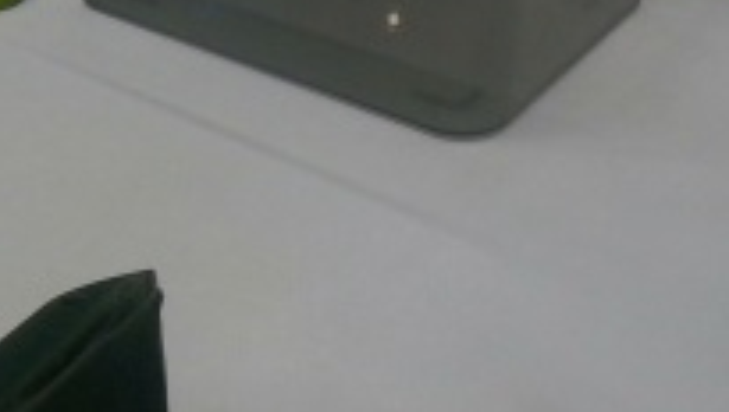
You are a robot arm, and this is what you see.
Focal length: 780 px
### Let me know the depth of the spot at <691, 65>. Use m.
0.318 meters.

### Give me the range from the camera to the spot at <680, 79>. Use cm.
30.9 centimeters.

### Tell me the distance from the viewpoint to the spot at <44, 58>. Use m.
0.336 meters.

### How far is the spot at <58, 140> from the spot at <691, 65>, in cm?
24.9 centimeters.

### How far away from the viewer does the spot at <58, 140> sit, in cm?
28.5 centimeters.

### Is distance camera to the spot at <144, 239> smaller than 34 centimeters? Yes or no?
Yes.

